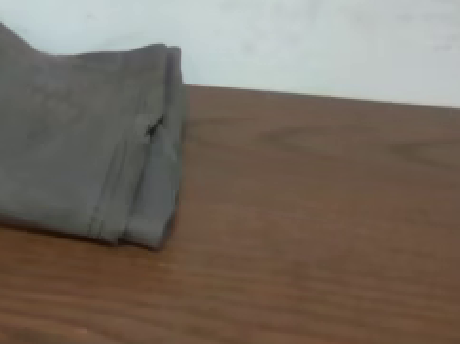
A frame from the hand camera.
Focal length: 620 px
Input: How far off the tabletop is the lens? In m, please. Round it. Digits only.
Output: 0.24
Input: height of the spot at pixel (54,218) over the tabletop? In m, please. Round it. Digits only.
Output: 0.02
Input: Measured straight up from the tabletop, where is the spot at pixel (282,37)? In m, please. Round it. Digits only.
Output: 0.06
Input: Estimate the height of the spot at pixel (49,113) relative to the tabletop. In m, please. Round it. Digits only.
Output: 0.05
